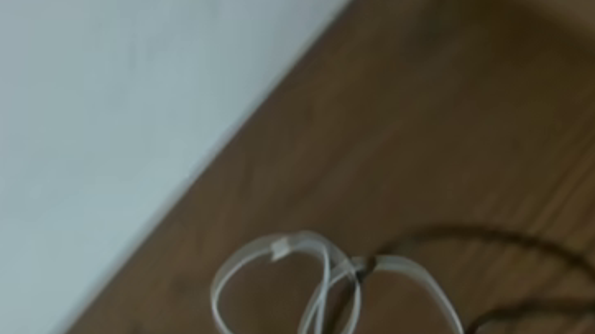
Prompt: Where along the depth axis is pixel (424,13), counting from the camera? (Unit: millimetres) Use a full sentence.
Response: Relative to the camera, pixel (424,13) sits at a depth of 480 millimetres.

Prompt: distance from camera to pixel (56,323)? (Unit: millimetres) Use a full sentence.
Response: Pixel (56,323) lies at roughly 547 millimetres from the camera.

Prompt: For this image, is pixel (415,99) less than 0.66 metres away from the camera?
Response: Yes.

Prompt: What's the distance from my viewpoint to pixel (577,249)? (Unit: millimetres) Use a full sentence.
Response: The estimated depth of pixel (577,249) from the camera is 360 millimetres.

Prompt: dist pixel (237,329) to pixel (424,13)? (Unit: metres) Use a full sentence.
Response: Pixel (237,329) and pixel (424,13) sit about 0.323 metres from each other.

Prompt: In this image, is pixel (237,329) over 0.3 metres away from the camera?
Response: Yes.

